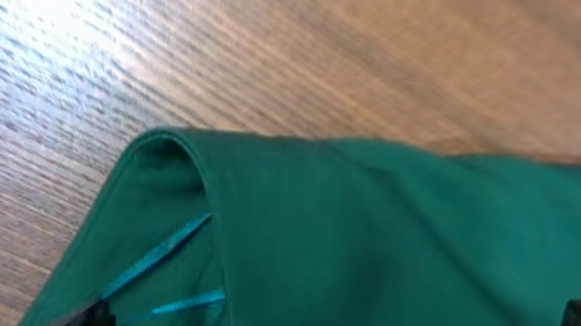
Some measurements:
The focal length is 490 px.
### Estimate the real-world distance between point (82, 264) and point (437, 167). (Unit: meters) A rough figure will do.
0.11 meters

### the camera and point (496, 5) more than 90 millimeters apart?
yes

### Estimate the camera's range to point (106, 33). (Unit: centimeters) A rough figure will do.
15 centimeters

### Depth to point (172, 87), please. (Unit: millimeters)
153 millimeters

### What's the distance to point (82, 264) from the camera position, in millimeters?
147 millimeters

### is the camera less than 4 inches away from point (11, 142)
no

